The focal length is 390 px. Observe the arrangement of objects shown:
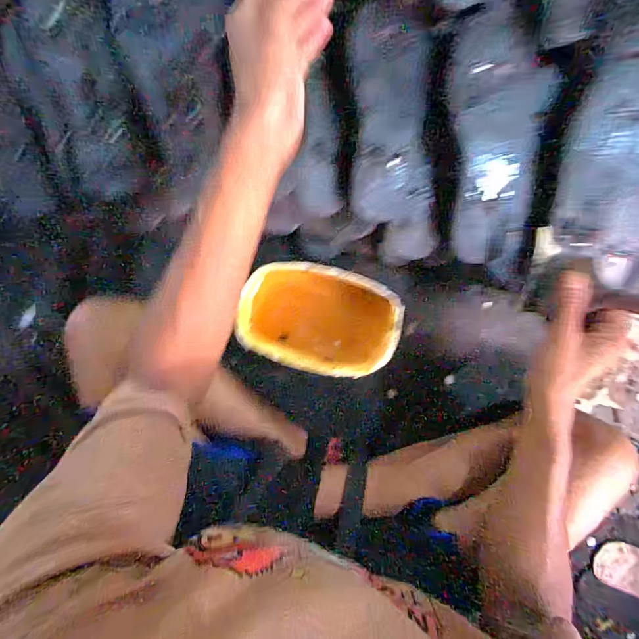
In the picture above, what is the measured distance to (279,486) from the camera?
0.473 meters

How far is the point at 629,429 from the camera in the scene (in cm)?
54.1

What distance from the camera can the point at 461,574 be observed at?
0.412 metres

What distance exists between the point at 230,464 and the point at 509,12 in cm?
57.6

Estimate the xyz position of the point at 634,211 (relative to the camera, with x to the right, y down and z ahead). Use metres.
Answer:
(0.360, -0.124, 0.442)

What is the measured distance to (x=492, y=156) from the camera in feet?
1.438

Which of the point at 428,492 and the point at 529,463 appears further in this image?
the point at 428,492

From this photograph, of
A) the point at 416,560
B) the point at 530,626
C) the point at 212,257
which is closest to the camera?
the point at 212,257

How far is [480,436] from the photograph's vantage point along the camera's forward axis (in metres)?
0.459

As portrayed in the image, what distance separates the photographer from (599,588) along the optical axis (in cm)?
61.2

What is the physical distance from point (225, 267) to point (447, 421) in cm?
33.3

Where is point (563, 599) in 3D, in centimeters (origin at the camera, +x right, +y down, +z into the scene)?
(24.0, 27.4, 37.9)

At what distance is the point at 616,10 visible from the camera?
0.381m

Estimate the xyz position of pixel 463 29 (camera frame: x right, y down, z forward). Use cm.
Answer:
(14.8, -29.8, 39.7)

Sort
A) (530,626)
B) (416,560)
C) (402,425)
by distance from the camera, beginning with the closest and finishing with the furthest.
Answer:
(530,626)
(416,560)
(402,425)

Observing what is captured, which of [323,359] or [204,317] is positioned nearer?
[204,317]

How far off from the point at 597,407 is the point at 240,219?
0.547 m

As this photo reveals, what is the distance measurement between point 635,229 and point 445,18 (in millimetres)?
316

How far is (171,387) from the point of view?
313mm

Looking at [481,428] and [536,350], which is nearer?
[536,350]

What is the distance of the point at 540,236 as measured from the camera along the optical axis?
406mm

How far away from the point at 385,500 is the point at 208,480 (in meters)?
0.212

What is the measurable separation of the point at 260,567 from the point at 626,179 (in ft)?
1.741
